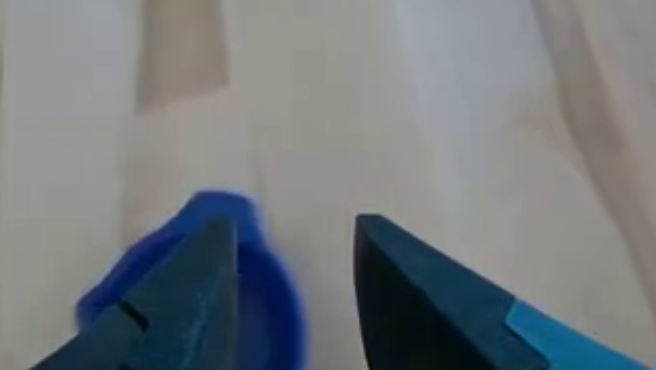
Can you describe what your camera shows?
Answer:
My two dark gripper fingers are open above a pale, blurry surface with light brown patches, and a rounded blue object is partly hidden behind the left finger.
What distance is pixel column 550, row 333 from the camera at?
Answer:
~72 mm
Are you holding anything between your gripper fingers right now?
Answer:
No, there is nothing between my open gripper fingers.
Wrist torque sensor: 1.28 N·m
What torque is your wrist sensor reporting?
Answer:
1.28 N·m
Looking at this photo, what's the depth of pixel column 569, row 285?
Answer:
~161 mm
